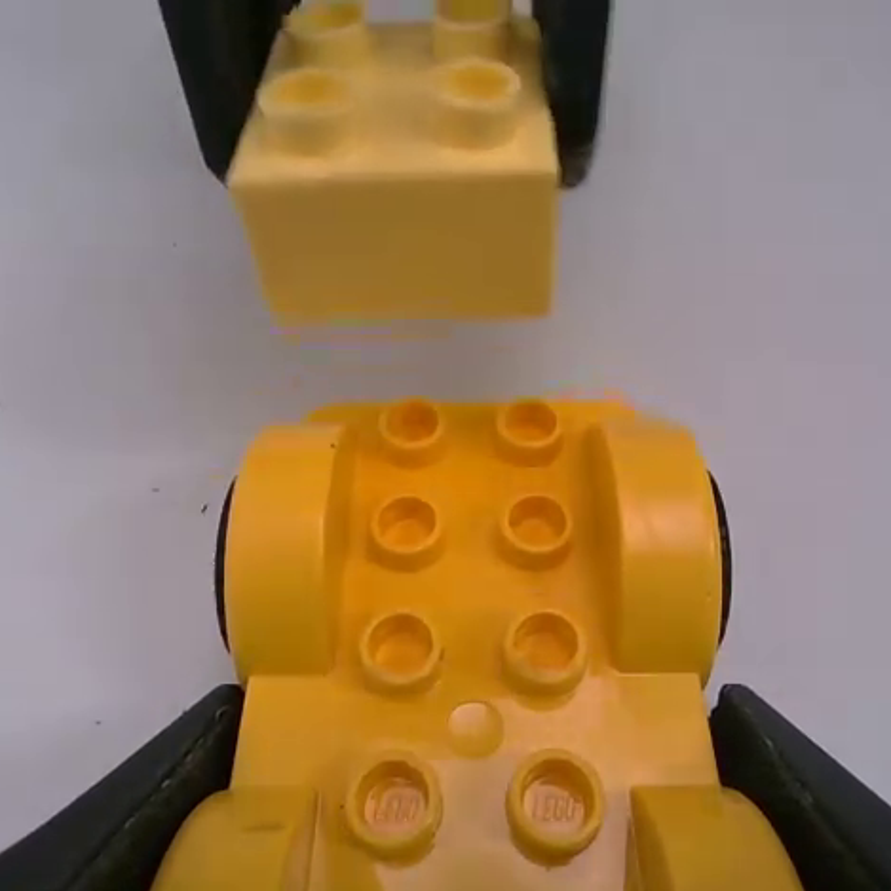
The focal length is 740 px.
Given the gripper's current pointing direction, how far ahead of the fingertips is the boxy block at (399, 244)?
around 7 mm

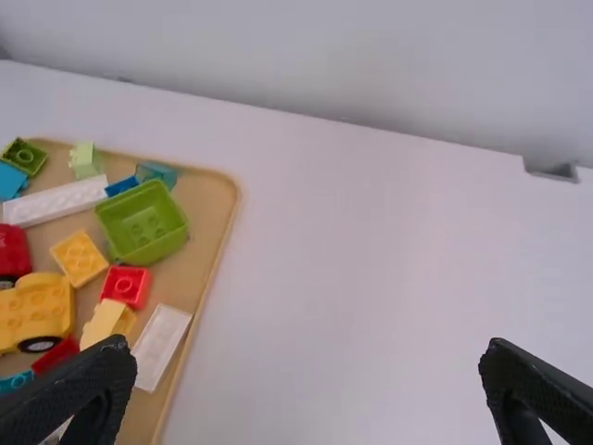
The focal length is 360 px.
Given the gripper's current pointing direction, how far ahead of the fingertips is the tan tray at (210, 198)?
around 290 mm

